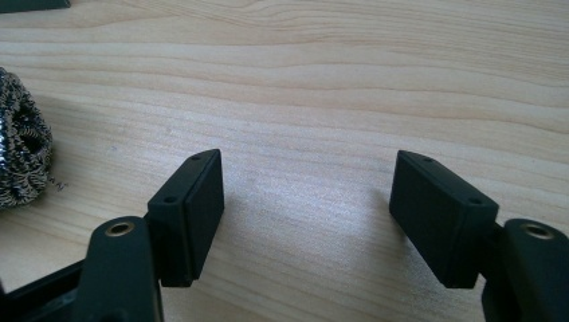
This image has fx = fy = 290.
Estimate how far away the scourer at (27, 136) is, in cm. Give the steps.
Physical span ≈ 4.0 cm
Edges: (27, 90), (27, 203)
Span in the image = 203 − 90 = 113 px
Distance = focal length × physical span / span in the image = 290 × 4.0 / 113 = 10.3 cm
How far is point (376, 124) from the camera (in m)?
0.126
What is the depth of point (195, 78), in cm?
13.8
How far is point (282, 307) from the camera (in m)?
0.091
